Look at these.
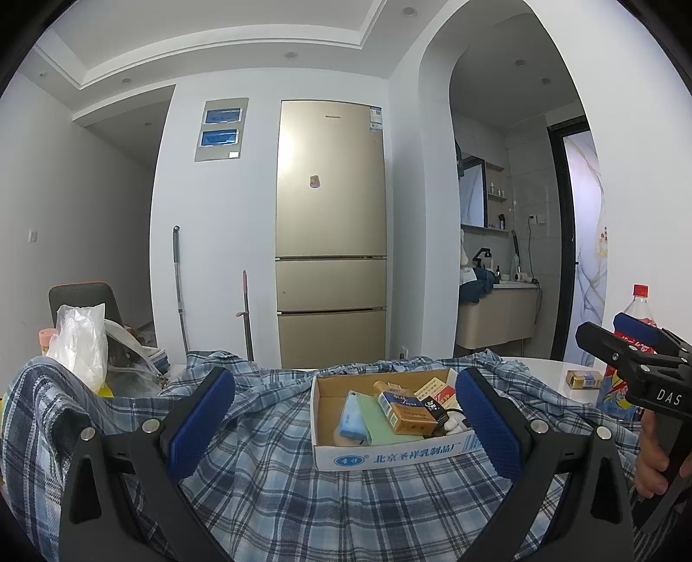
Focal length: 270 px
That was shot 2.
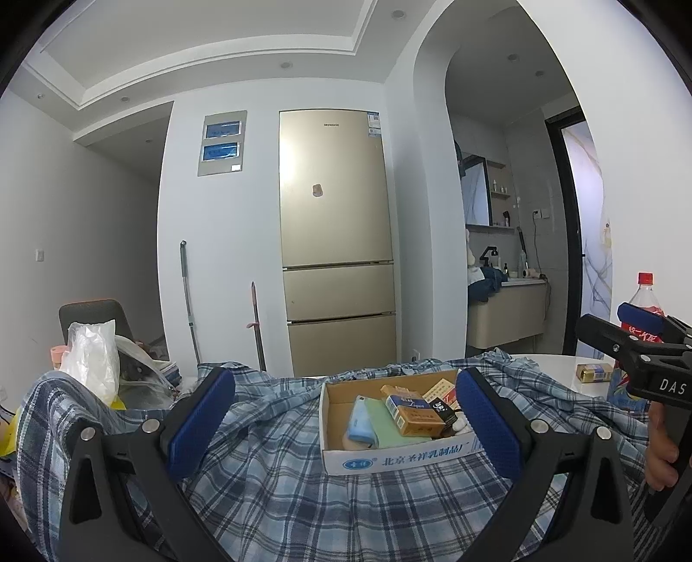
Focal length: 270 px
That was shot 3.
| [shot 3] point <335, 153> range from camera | 1.2 m. |
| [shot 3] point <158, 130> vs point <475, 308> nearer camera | Point <475, 308>. |
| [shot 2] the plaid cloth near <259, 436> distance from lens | 0.3 m. |
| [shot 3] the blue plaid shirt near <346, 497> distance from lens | 0.2 m. |
